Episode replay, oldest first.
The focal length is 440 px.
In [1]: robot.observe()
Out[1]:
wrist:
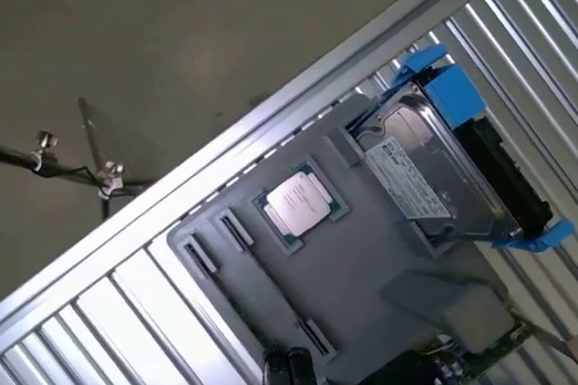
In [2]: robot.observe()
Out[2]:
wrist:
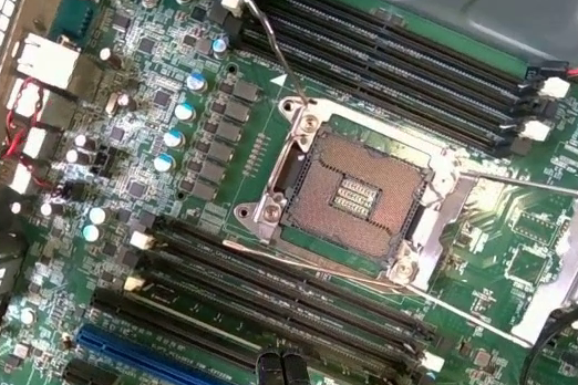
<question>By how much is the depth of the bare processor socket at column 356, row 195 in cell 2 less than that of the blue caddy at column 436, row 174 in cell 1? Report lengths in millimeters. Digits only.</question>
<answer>35</answer>
